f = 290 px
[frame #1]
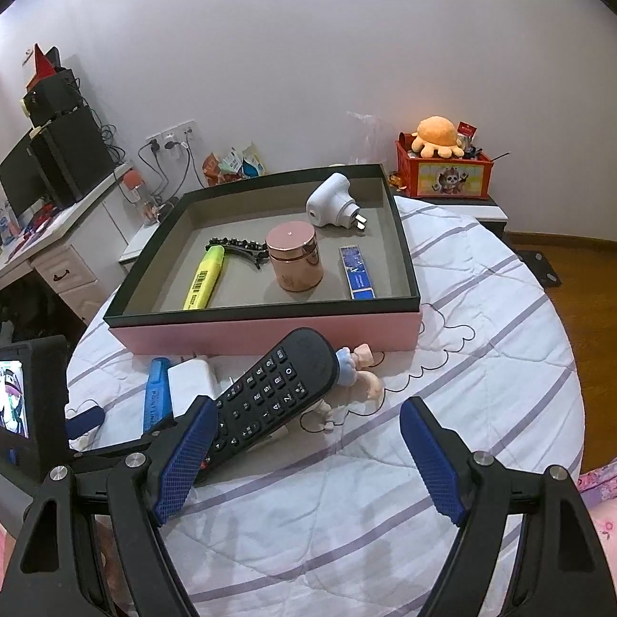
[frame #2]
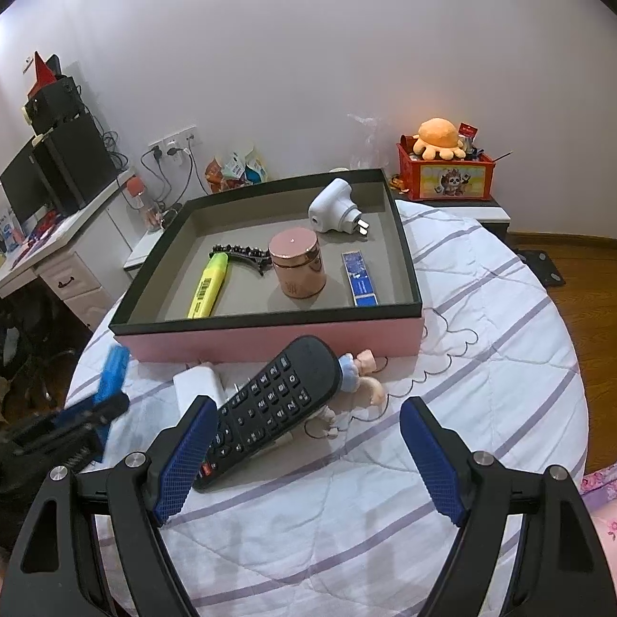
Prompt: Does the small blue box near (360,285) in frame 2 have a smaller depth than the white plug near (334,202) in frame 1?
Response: Yep.

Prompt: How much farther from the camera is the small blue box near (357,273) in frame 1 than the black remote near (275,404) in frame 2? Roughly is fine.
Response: 91mm.

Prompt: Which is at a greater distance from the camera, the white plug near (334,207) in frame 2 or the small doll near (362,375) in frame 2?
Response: The white plug.

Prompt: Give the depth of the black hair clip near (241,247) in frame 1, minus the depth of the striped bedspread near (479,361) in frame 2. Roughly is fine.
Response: 121mm.

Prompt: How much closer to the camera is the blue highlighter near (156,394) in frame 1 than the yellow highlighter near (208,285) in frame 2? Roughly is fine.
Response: 79mm.

